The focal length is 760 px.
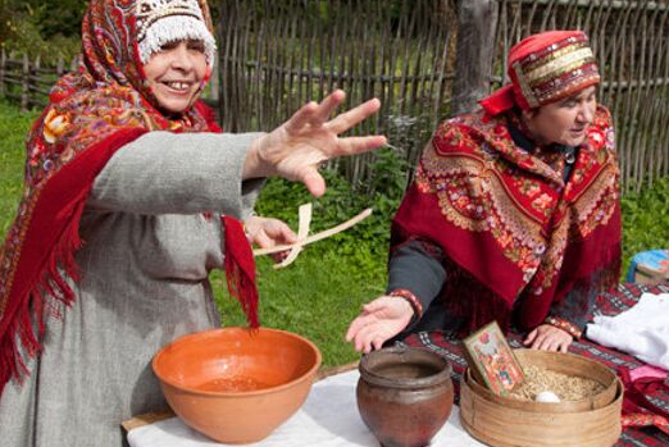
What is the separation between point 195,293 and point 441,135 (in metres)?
1.00

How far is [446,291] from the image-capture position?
8.14ft

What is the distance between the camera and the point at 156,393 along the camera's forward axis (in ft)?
6.34

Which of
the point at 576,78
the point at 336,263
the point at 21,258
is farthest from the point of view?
the point at 336,263

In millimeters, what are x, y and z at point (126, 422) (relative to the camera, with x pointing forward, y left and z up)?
(1864, 509, -487)

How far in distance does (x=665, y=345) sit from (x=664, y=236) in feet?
13.9

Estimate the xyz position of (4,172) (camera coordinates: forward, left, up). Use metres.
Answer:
(8.78, 3.71, 0.57)

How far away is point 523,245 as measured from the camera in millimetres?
2358

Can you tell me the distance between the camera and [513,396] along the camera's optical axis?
1.76 meters

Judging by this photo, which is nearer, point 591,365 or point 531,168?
point 591,365

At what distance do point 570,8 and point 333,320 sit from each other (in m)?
2.89

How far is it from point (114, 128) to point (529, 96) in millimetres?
1269

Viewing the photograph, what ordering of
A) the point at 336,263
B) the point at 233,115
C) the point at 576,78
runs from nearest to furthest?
1. the point at 576,78
2. the point at 336,263
3. the point at 233,115

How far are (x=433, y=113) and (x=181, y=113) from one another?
12.4 feet

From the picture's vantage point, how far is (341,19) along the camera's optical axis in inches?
234

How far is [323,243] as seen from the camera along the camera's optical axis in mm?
5727

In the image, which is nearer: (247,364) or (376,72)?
(247,364)

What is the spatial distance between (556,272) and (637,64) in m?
4.54

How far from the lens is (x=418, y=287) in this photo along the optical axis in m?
2.22

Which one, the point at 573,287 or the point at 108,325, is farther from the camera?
the point at 573,287

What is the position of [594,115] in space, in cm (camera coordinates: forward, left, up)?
(234, -81, 33)

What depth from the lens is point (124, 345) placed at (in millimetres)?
1890

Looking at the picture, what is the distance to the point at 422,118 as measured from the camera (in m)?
5.58
